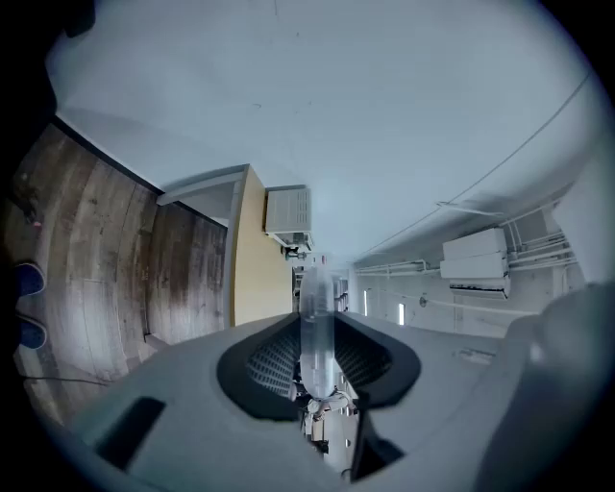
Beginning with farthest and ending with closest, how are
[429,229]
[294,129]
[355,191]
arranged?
[429,229] > [355,191] > [294,129]

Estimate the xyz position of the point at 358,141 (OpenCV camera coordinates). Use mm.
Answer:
(192, -415, 502)

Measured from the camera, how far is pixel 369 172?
2.261 ft

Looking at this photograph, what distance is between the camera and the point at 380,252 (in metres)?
3.556

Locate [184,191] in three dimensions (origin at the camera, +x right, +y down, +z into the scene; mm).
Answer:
(-723, -297, 646)

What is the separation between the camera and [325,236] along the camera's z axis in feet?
6.434

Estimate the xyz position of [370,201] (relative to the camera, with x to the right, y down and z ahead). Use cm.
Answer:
(43.3, -31.2, 100.0)

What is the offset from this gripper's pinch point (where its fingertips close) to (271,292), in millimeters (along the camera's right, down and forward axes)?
(-260, 255, 756)

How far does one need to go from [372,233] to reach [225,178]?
5.657 ft

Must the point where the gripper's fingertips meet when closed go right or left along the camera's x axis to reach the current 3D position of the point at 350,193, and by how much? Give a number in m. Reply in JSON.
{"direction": "right", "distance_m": 0.246}

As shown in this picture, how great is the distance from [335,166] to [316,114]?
29.0cm

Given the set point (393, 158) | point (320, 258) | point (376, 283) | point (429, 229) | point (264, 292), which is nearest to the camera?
point (393, 158)

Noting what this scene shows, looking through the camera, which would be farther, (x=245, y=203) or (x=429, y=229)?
(x=429, y=229)

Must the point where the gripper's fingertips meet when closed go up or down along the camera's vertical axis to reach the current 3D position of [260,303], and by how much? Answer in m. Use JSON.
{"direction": "down", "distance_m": 0.257}

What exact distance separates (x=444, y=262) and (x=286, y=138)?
244.2cm

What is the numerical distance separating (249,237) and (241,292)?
0.789 ft

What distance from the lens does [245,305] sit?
1.779ft

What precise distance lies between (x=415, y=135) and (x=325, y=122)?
0.372 meters

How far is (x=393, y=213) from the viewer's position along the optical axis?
47.49 inches

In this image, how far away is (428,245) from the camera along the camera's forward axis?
283.9cm

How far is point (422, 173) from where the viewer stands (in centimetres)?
64.8

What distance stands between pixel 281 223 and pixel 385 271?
13.258ft

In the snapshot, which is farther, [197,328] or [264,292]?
[197,328]

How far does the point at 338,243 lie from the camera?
240.8 cm

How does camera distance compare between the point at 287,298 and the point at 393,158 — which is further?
the point at 287,298

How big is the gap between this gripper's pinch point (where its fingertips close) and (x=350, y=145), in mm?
643

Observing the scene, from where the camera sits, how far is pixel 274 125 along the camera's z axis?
427mm
